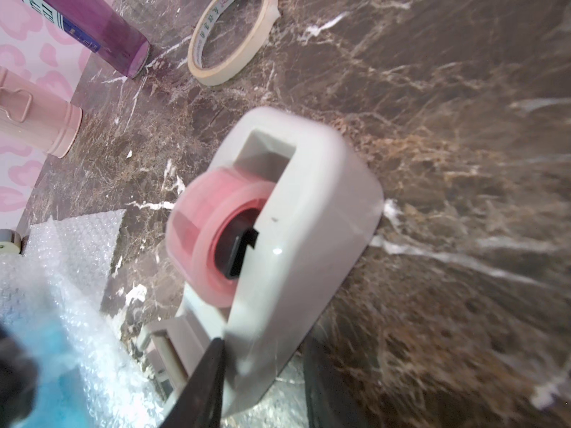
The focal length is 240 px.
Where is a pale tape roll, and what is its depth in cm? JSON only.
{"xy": [212, 76], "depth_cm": 19.2}
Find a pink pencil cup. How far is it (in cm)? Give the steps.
Location: (10, 106)
Opposite edges: (13, 136), (36, 85)
Size in the image = √((36 - 13)² + (136 - 85)²) = 56 px
Actual size ≈ 8.0 cm
Distance from the camera = focal length × actual size / size in the image = 240 × 8.0 / 56 = 34.3 cm
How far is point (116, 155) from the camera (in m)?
0.283
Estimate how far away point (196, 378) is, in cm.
7.2
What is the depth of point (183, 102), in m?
0.224
